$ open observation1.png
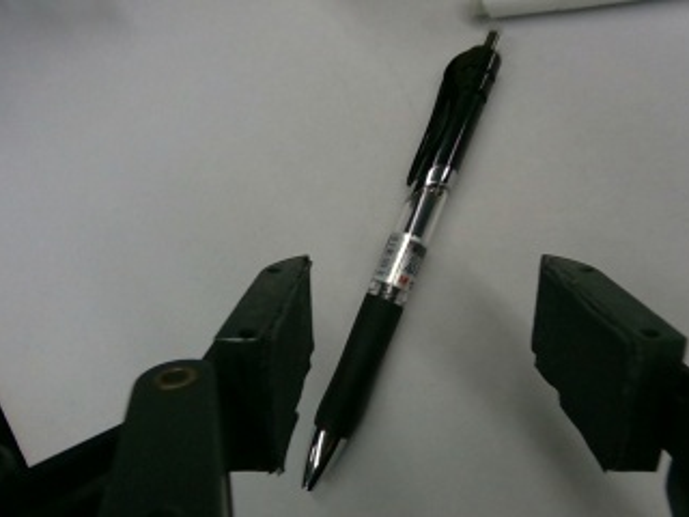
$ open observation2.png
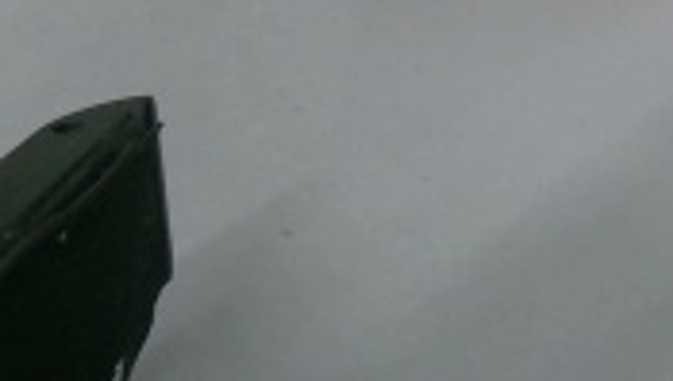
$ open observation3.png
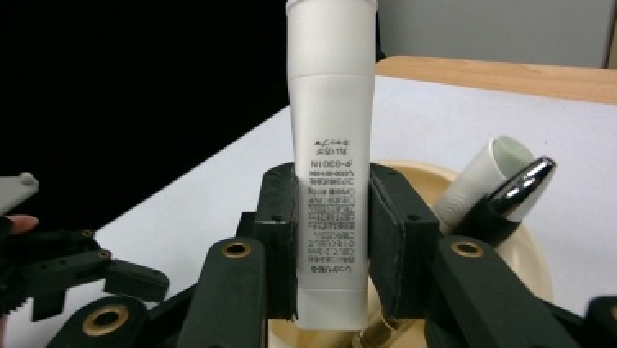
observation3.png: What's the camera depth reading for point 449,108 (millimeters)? 337
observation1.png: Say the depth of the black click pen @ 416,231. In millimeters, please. 137
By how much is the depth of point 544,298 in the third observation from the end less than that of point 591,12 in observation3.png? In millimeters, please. 981
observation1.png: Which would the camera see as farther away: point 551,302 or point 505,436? point 505,436
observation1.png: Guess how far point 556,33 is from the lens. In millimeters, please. 147
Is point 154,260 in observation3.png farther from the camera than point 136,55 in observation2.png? yes
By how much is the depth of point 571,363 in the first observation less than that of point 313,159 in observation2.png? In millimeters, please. 47
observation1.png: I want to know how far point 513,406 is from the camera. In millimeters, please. 121
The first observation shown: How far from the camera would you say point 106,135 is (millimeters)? 178
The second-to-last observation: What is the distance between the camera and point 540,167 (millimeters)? 125
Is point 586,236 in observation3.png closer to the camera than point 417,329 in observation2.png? no
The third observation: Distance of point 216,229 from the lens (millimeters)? 303
